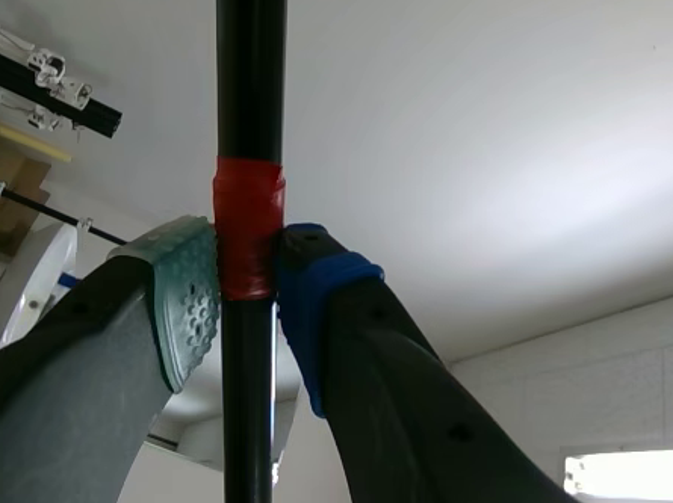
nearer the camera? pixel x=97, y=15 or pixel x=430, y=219 From the camera's viewpoint, the closer of pixel x=97, y=15 and pixel x=430, y=219 is pixel x=97, y=15.
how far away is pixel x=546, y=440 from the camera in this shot The range from the camera to pixel x=546, y=440 is 2.23 metres.
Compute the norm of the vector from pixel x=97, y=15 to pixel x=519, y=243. The real-world distance between pixel x=97, y=15 and pixel x=519, y=243 is approximately 1.43 metres.
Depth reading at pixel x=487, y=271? In camera coordinates, pixel x=487, y=271 has a depth of 2.15 metres.
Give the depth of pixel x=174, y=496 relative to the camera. From where the picture was taken, pixel x=174, y=496 is about 2.35 metres away.
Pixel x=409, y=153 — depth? Relative to the camera, pixel x=409, y=153 sits at a depth of 1.69 metres.
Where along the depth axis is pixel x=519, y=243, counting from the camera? In this image, the depth of pixel x=519, y=243 is roughly 1.94 metres.
